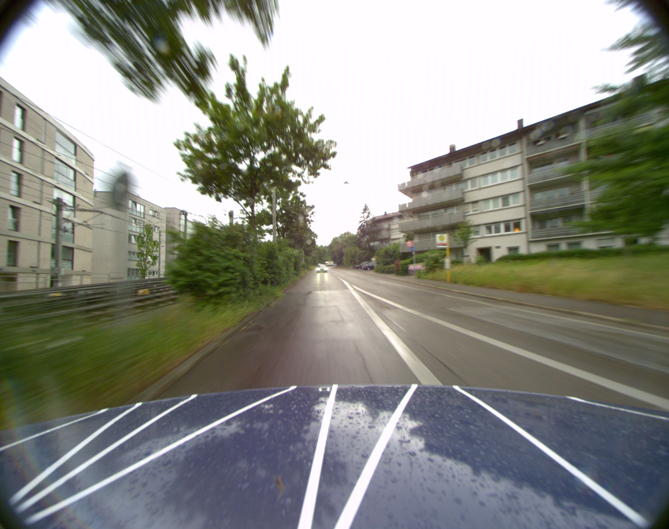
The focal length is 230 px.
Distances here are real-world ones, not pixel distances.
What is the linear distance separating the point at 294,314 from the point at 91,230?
117 feet

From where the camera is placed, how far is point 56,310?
2337mm

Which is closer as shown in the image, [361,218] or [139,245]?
[139,245]

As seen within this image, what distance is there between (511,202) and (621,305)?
23097mm

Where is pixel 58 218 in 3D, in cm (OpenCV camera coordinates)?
(-2859, -502, 2422)

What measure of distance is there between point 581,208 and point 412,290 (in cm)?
2418

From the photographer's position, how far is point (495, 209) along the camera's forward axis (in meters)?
25.9

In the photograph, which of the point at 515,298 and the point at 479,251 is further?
the point at 479,251

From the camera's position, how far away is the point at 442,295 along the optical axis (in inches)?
363

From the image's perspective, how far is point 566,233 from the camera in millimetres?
22087

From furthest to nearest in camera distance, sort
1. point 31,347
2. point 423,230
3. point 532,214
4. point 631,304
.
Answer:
1. point 423,230
2. point 532,214
3. point 631,304
4. point 31,347

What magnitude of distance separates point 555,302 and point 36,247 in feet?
118

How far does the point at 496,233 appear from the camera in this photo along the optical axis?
84.9 ft

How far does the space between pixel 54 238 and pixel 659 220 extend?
4078 centimetres

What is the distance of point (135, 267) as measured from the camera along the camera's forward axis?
37636 mm

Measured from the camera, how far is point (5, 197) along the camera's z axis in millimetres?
18287

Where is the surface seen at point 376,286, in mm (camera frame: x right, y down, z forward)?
(2170, 1024, 12472)

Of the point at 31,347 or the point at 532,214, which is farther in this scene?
the point at 532,214

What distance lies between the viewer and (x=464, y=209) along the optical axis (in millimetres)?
26727

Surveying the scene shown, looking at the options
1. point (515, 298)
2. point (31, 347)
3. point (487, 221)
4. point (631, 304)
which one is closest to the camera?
point (31, 347)

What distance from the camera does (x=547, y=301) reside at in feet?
24.0

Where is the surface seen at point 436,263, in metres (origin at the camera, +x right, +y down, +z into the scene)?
(8.75, -0.30, 20.48)

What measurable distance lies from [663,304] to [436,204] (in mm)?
26033
